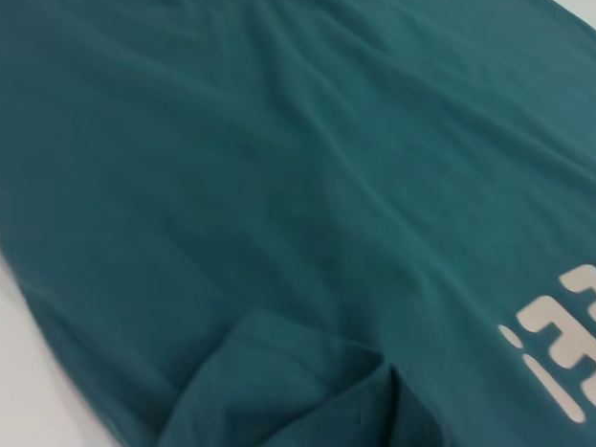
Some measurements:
Need depth of the surface at (x=71, y=342) from the camera.
~0.219 m
Determine whether the surface at (x=476, y=347) or the surface at (x=560, y=187) is closer to the camera.
The surface at (x=476, y=347)
What depth does the camera see the surface at (x=516, y=73) at?
~0.435 m
